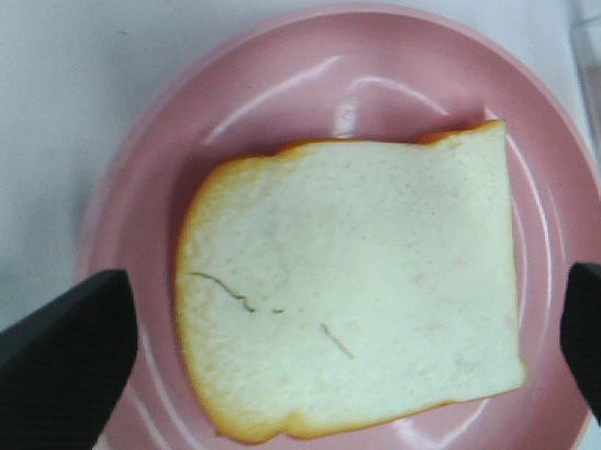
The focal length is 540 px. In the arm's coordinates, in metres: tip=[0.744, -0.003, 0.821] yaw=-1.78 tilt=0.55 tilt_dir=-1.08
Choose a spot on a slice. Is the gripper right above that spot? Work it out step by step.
Slice: at (353, 284)
Going straight down, the gripper lands at: (268, 257)
Gap right in the image ≈ 0.029 m
Gap up in the image ≈ -0.011 m
Image right, in the arm's axes = (cos(yaw), sin(yaw)) = (cos(-1.78), sin(-1.78)) = (-0.208, -0.978)
Image up, in the arm's axes = (-sin(yaw), cos(yaw)) = (0.978, -0.208)
Move = gap right × image right + gap up × image up = 0.029 × (-0.208, -0.978) + (-0.011) × (0.978, -0.208) = (-0.017, -0.026) m
Target = tip + move = (0.744, -0.003) + (-0.017, -0.026) = (0.727, -0.029) m
Distance to move = √((-0.017)² + (-0.026)²) = 0.031 m
Lined up (within 0.02 m)? 0.031 ≥ 0.02, so no
